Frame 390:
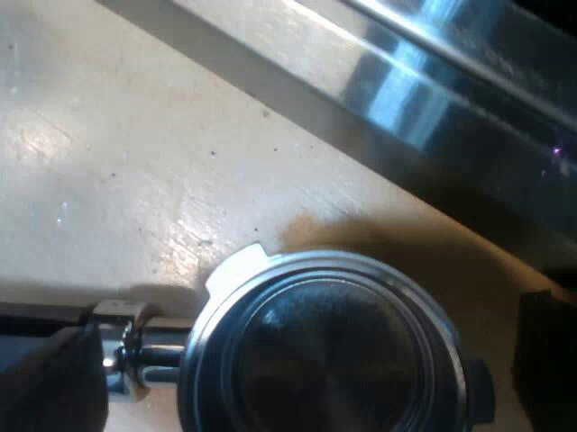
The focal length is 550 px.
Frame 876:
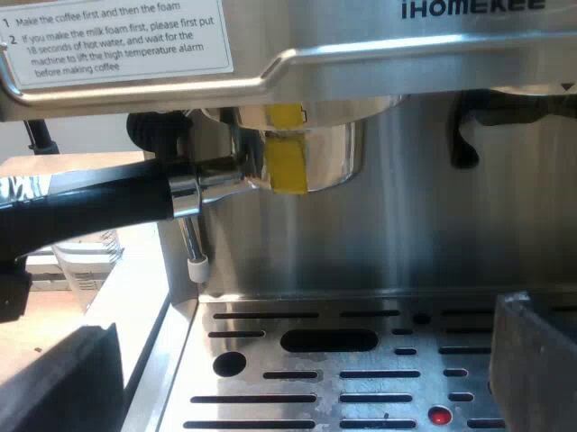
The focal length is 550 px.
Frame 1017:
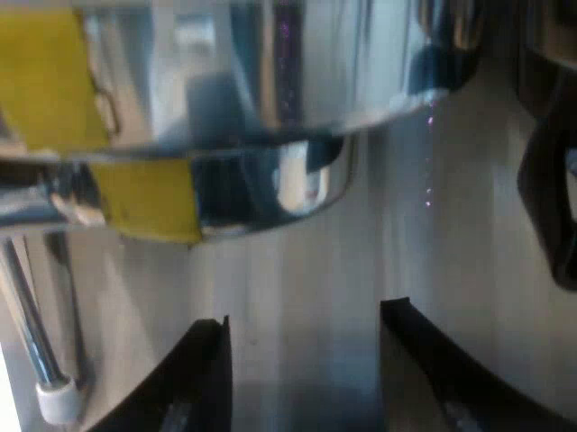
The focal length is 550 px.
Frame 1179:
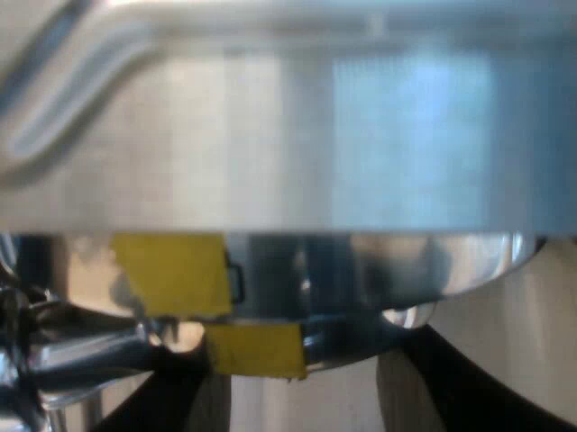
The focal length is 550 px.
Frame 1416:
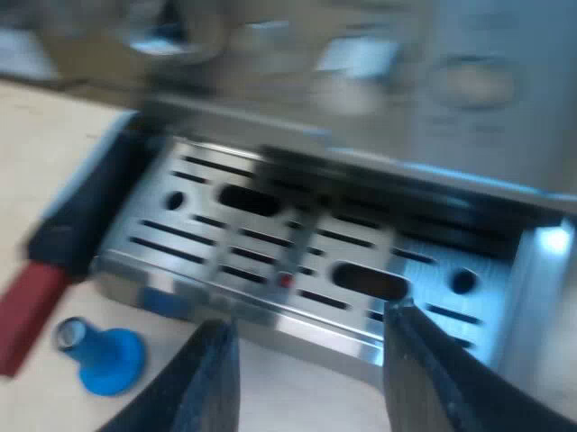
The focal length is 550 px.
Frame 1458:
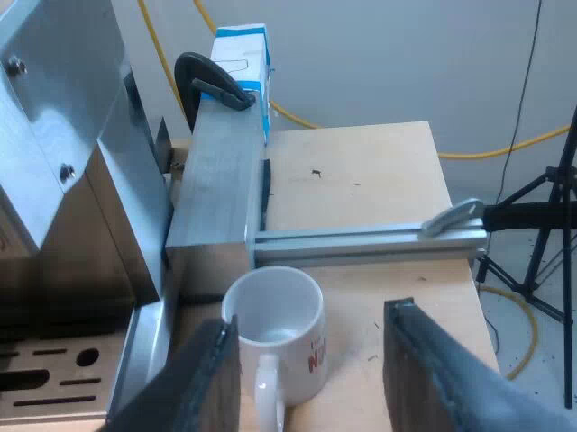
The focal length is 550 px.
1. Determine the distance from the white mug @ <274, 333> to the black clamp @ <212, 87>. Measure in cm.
37.0 centimetres
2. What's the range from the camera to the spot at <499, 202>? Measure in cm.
152.0 centimetres
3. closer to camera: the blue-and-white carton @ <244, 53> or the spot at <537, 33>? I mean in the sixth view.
the blue-and-white carton @ <244, 53>
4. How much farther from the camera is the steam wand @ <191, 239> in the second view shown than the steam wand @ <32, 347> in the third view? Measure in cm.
13.7 centimetres
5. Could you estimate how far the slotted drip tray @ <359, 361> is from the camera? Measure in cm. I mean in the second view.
30.2 centimetres
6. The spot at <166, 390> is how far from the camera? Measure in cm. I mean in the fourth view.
8.0 centimetres
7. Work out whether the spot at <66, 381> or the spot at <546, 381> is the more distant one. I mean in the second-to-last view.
the spot at <66, 381>
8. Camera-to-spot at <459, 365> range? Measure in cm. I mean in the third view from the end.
8.2 centimetres
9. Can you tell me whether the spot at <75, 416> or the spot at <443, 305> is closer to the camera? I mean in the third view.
the spot at <443, 305>
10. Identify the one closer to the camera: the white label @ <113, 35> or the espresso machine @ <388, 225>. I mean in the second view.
the white label
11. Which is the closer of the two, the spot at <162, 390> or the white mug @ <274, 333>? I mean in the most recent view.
the spot at <162, 390>
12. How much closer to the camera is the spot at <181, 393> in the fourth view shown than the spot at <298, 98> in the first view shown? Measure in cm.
2.5 centimetres
